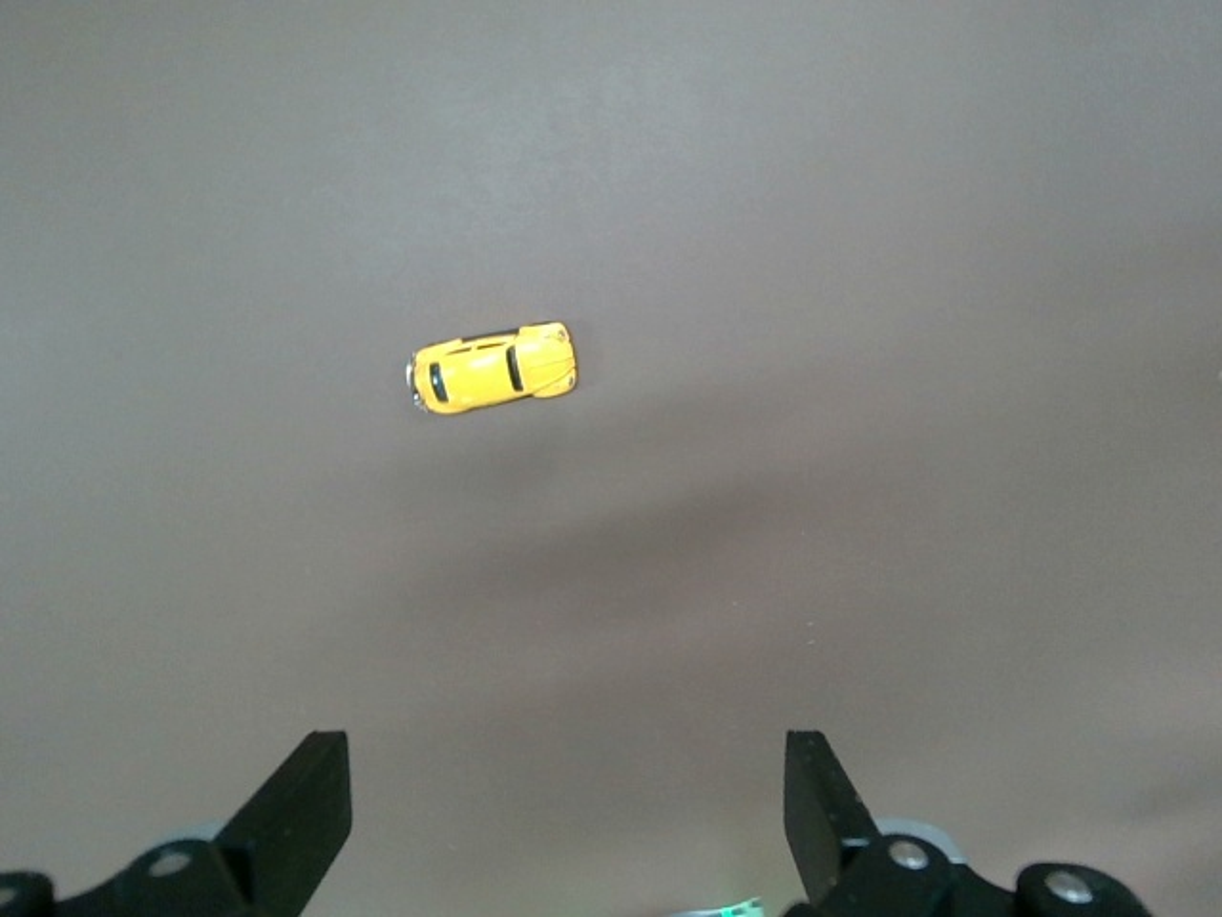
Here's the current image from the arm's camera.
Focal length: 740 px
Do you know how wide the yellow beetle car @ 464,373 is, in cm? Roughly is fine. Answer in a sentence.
The real width of the yellow beetle car @ 464,373 is roughly 5 cm.

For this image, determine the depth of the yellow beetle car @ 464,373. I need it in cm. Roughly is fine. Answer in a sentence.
The range from the camera to the yellow beetle car @ 464,373 is 47 cm.

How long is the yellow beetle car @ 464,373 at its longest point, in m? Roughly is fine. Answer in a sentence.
The longest side of the yellow beetle car @ 464,373 is approximately 0.11 m.

